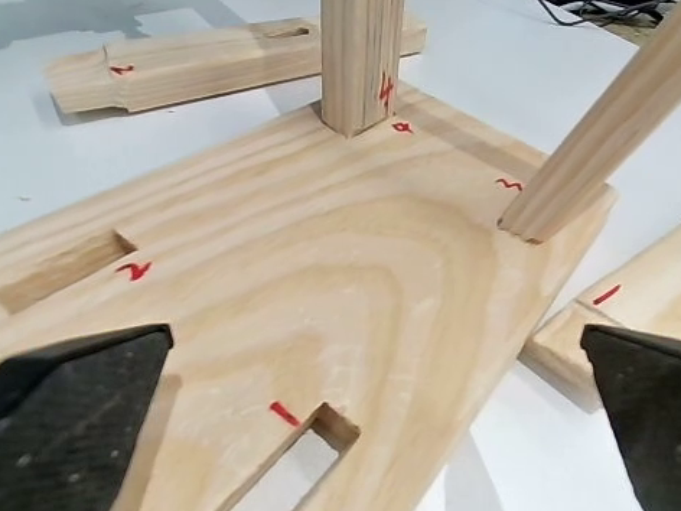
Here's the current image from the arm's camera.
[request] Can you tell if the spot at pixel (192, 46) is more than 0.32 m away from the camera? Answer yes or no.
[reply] No.
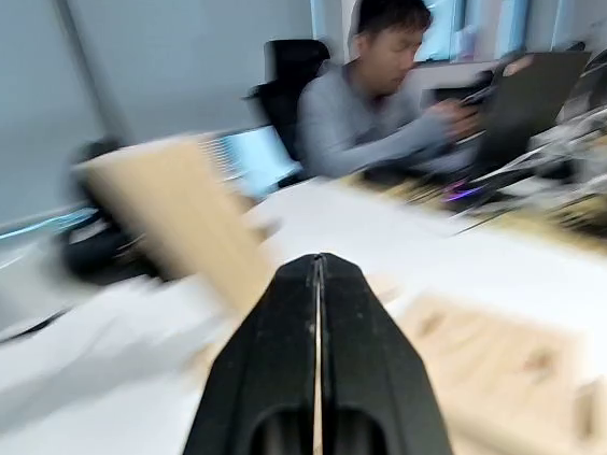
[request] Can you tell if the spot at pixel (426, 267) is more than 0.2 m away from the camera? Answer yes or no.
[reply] Yes.
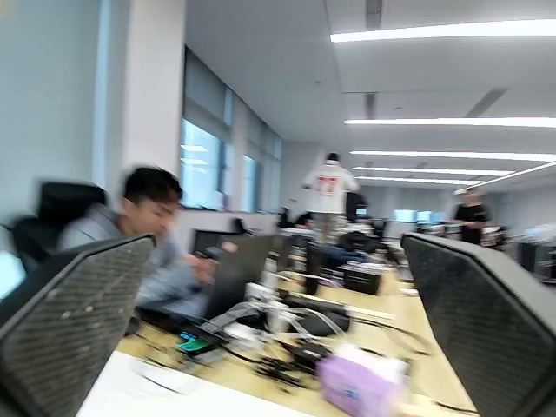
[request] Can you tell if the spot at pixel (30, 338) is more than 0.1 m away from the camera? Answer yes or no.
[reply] No.
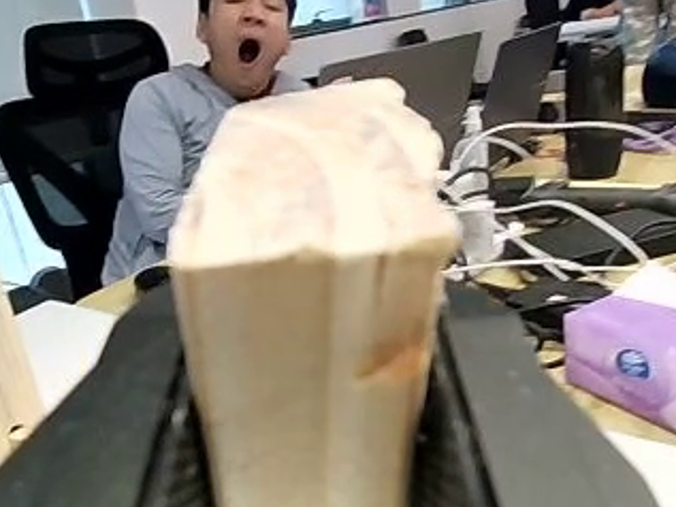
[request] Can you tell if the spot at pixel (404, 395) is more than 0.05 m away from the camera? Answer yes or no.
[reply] Yes.
